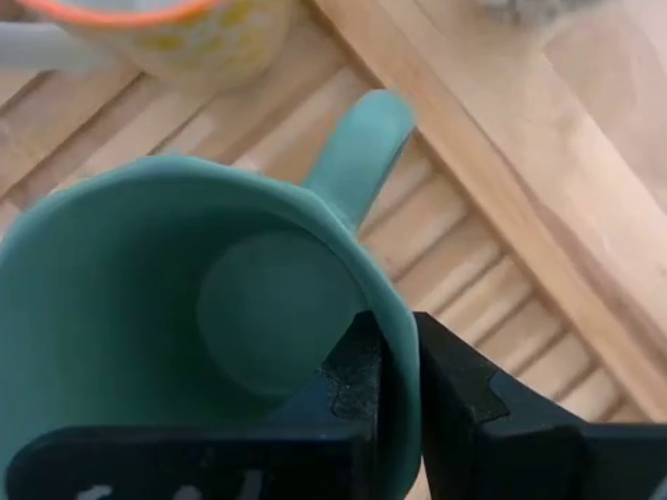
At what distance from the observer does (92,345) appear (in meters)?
0.12

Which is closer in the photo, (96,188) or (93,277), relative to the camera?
(96,188)

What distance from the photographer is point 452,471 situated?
0.07 metres

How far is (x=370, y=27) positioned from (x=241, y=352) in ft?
0.49

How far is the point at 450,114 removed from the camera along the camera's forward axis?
0.21 meters

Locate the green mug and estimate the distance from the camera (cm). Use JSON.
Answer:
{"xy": [178, 313], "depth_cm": 15.4}

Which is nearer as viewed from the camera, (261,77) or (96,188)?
(96,188)

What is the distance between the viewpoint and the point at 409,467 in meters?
0.08

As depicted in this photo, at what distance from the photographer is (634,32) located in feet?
0.70

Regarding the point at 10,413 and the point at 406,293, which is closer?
the point at 10,413

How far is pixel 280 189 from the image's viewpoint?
0.08m

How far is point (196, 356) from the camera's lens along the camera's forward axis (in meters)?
0.16

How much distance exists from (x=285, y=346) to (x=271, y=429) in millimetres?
120

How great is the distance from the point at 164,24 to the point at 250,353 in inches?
4.07

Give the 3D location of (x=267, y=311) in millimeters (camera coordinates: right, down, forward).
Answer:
(-22, 21, 156)

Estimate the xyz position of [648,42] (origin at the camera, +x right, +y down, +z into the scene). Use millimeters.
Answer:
(156, -103, 215)

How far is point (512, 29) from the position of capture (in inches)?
8.35

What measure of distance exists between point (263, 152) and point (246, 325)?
0.291ft
